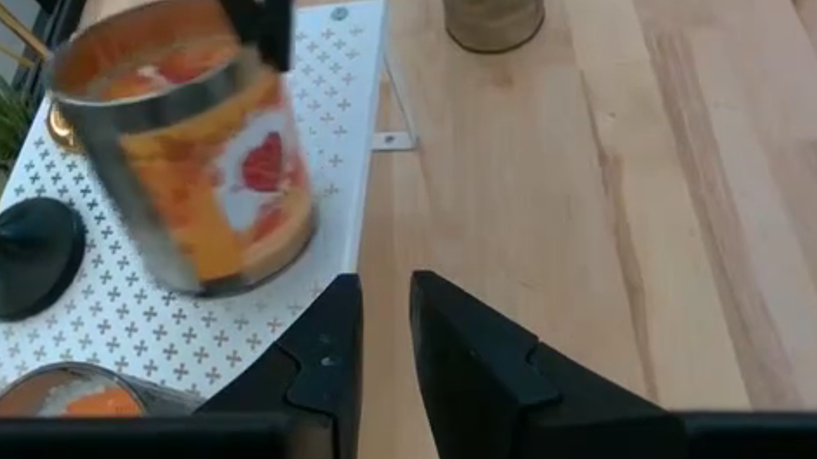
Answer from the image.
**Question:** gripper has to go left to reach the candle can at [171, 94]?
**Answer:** Yep.

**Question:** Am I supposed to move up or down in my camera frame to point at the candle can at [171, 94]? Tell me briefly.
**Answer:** The gripper should go up.

